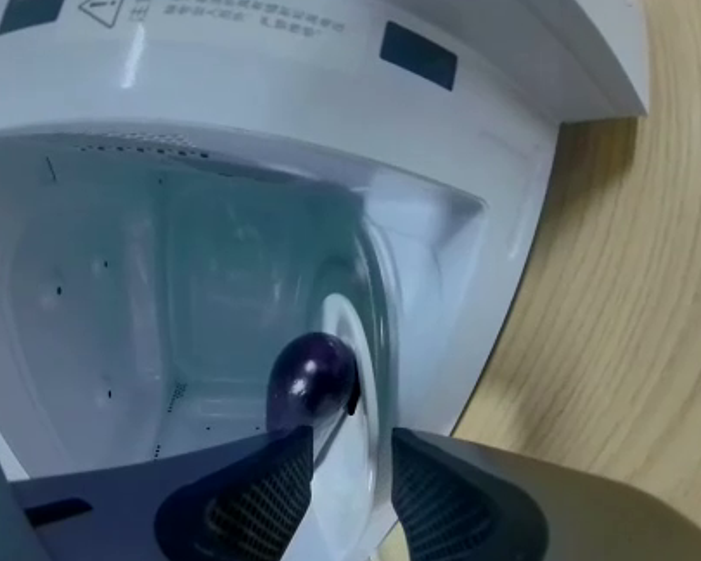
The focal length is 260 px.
**Question:** Pixel 471,165 or pixel 409,255, which one's closer?
**Answer:** pixel 471,165

**Question:** For pixel 115,241 and pixel 411,205, which is farther from the camera?
**Answer:** pixel 115,241

**Question:** Find the distance between pixel 402,499 and the camera. [inches] Number only.
**Answer:** 3.6

